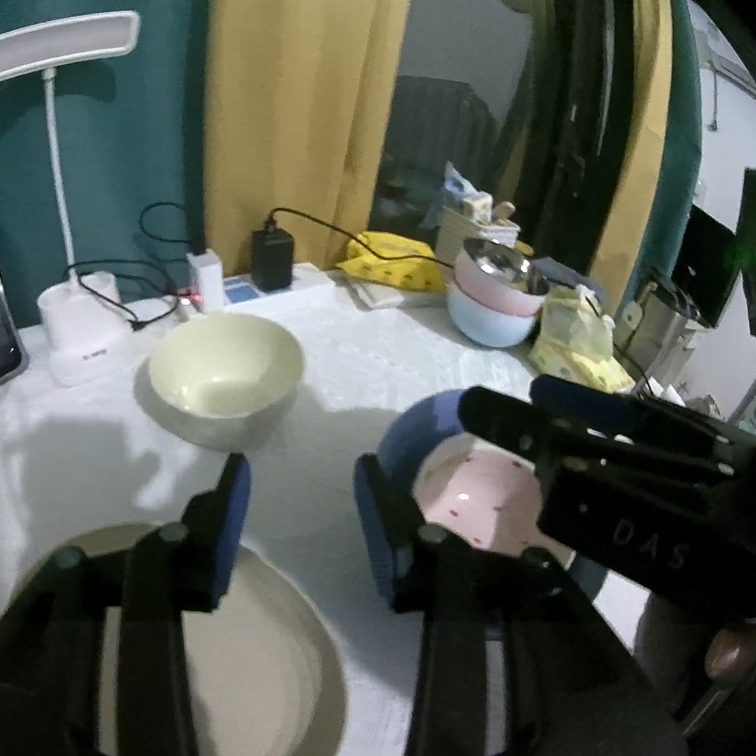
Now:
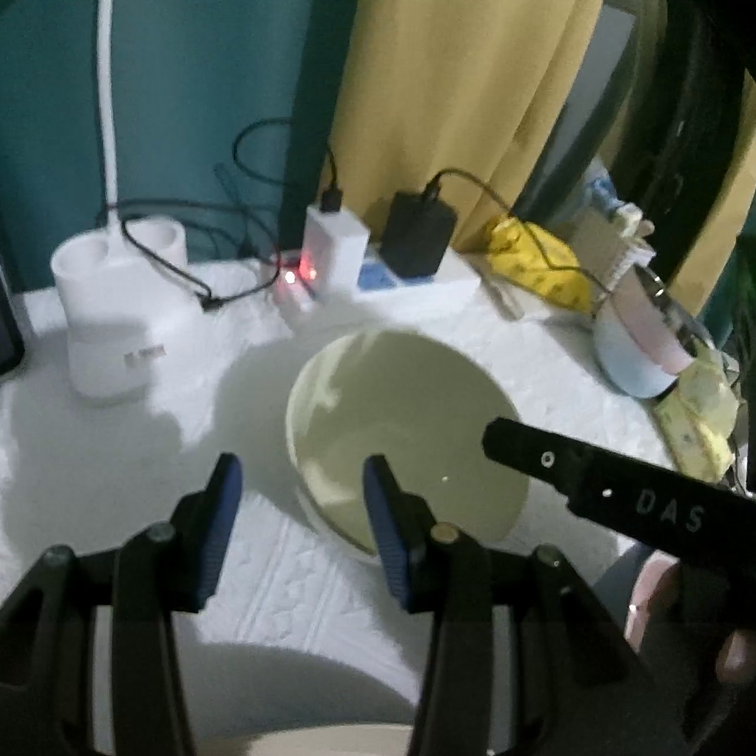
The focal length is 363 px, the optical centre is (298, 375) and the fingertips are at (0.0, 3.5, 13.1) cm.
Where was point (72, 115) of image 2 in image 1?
[43, 211]
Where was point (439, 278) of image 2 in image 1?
[296, 287]
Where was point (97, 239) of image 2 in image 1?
[64, 287]
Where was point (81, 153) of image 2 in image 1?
[51, 234]
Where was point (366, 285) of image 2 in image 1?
[235, 299]
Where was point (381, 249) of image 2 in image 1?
[252, 276]
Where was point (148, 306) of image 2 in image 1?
[95, 325]
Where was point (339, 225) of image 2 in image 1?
[202, 260]
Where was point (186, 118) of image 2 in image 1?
[110, 208]
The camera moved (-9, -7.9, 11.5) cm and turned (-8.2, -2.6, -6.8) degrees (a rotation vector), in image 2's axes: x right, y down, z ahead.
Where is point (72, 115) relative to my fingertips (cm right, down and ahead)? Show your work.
Same point in image 1: (43, 211)
Lens distortion: too large to triangulate
Depth ≈ 14.4 cm
Right of the camera ≈ -13.7 cm
Down from the camera ≈ -15.7 cm
Offset = (right, down, depth) − fingertips = (-13.7, -15.7, 14.4) − (0.0, 3.5, 13.1) = (-13.7, -19.2, 1.3) cm
Between the fingers? no
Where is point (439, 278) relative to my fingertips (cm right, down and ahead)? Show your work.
Same point in image 1: (296, 287)
Lens distortion: too large to triangulate
Depth ≈ 29.1 cm
Right of the camera ≈ 12.2 cm
Down from the camera ≈ -8.4 cm
Offset = (right, down, depth) − fingertips = (12.2, -8.4, 29.1) − (0.0, 3.5, 13.1) = (12.2, -11.9, 16.0) cm
Between the fingers? no
